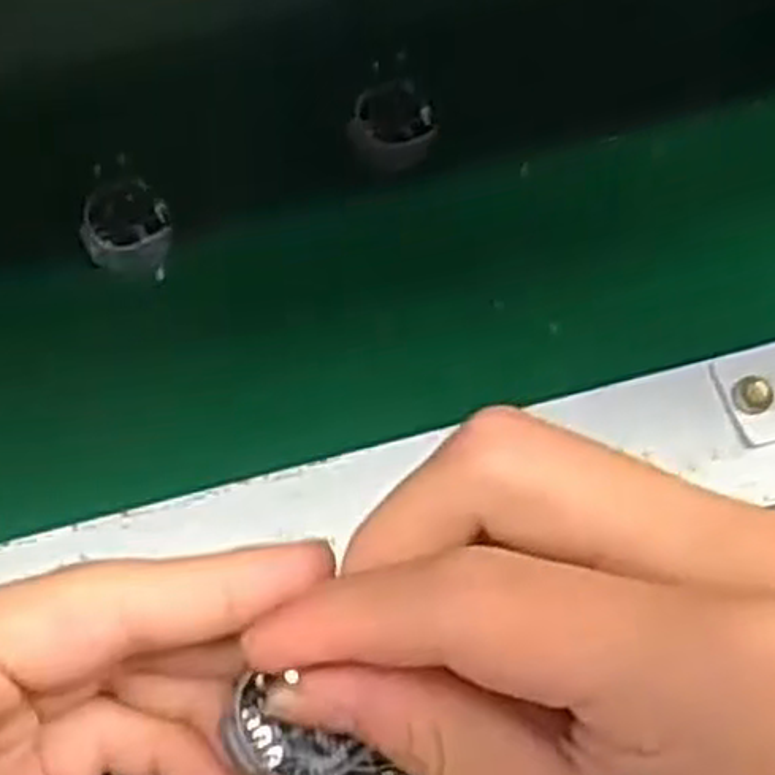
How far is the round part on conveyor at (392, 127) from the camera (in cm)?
38.3
